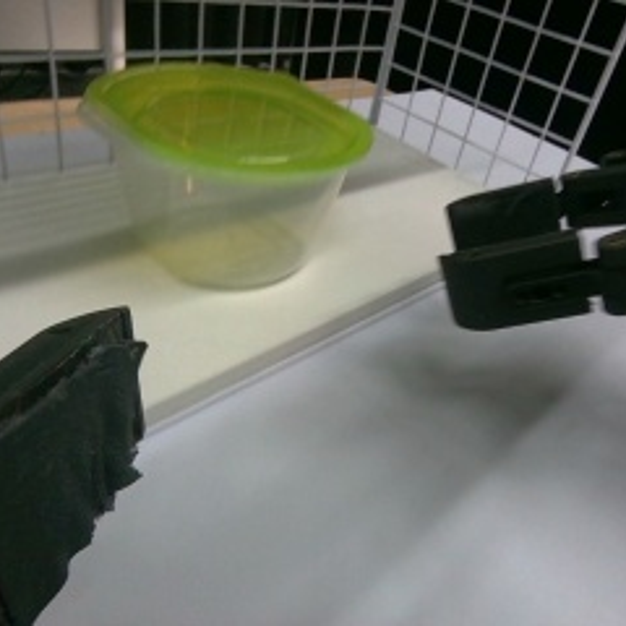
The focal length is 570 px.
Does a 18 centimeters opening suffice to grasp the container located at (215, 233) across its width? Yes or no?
yes
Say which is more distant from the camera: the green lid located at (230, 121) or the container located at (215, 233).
The farther one is the green lid.
